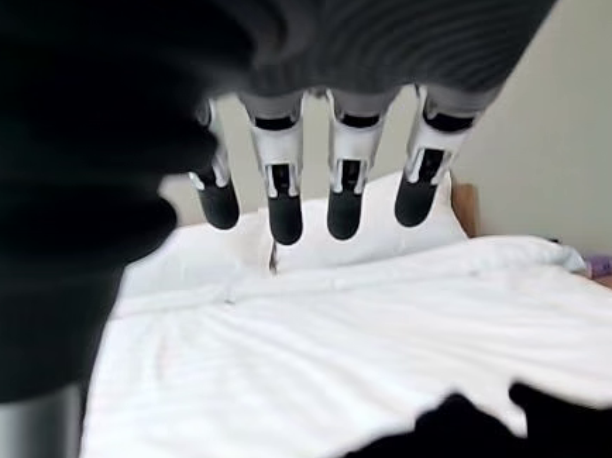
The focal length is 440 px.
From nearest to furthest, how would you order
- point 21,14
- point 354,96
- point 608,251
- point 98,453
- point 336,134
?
point 21,14 < point 354,96 < point 336,134 < point 98,453 < point 608,251

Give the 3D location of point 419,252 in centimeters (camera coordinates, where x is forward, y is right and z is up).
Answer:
(87.9, 22.4, -4.8)

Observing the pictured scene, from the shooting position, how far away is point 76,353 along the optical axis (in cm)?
6.6

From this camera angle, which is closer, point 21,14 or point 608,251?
point 21,14

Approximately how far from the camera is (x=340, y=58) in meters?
0.08

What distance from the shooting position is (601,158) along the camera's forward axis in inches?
43.24

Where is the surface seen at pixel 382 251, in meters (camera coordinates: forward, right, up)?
(0.975, 0.168, -0.050)

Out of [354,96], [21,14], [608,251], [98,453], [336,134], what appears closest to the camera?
[21,14]

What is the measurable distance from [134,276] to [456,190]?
779 mm

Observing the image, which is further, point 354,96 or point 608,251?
point 608,251

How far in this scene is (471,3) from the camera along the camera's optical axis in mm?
74

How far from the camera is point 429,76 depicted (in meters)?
0.09

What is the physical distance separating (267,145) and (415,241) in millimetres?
858

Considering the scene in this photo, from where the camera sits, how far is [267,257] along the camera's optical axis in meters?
1.00

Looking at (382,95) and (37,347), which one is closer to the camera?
(37,347)

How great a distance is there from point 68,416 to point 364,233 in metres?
0.93

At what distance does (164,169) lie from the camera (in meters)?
0.07

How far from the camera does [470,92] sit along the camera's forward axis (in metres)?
0.10

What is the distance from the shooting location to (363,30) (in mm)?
77

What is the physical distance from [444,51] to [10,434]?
92 mm

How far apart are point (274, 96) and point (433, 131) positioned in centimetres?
6.3

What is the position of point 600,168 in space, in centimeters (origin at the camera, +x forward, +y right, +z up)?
(109.8, 70.2, 14.1)
